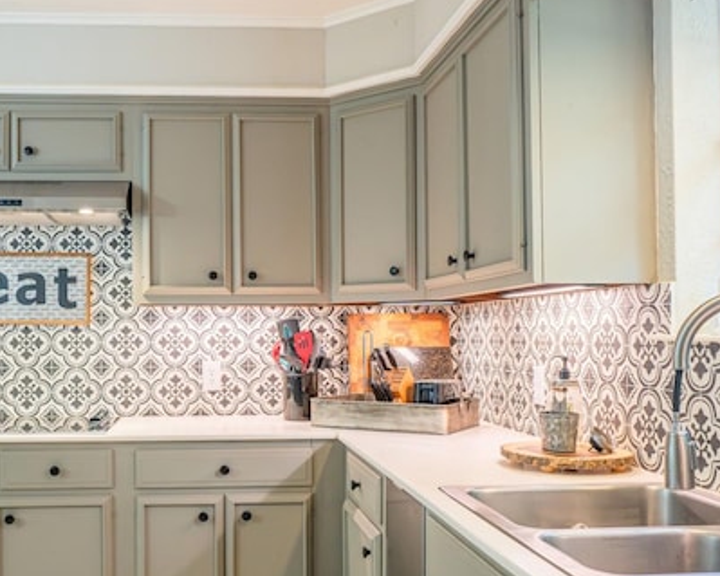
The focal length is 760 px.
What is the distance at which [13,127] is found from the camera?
2.96 meters

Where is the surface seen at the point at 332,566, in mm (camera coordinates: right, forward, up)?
(-100, 2719, -1019)

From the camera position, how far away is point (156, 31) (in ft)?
10.1

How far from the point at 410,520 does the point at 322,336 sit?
61.0 inches

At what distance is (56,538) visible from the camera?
260 cm

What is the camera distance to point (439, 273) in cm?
271

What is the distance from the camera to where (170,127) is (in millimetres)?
3032

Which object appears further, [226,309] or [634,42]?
[226,309]

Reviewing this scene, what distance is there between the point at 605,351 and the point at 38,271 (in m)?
2.34

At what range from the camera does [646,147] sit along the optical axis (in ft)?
6.54

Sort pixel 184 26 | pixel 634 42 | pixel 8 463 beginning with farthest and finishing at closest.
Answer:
1. pixel 184 26
2. pixel 8 463
3. pixel 634 42

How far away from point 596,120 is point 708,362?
26.0 inches

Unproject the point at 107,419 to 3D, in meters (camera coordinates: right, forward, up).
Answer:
(-1.05, 3.06, -0.55)

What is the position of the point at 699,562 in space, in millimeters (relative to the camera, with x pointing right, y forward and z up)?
(596, 1359, -485)

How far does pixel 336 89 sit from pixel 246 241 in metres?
0.70

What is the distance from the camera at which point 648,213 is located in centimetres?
198

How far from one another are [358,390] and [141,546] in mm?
1131

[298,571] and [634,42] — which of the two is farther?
[298,571]

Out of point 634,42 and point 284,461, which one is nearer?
point 634,42

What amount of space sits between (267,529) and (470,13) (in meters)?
1.86

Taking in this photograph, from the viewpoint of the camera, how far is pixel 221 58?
3.09 meters

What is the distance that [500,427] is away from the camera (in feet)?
9.33

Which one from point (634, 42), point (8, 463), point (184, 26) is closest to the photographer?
point (634, 42)
